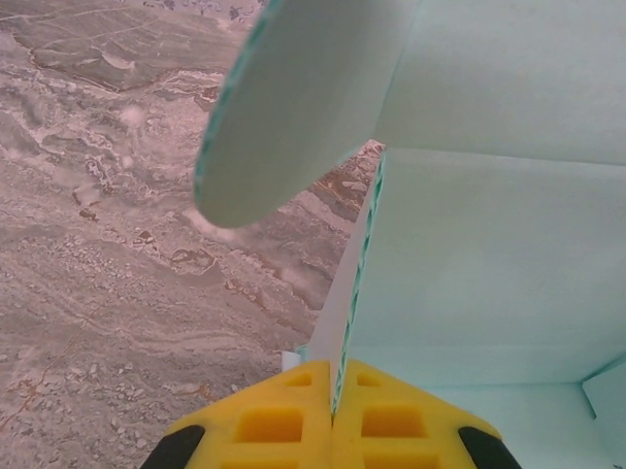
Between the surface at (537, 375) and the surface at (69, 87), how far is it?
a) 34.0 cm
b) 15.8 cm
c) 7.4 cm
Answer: a
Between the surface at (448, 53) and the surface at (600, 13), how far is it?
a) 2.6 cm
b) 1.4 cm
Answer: a
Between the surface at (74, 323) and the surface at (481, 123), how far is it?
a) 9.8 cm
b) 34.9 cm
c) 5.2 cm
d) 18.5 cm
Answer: d
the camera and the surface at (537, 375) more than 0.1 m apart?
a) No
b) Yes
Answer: b
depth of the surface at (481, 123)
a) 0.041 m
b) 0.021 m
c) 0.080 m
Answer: c
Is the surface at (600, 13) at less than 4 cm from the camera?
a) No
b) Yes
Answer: a
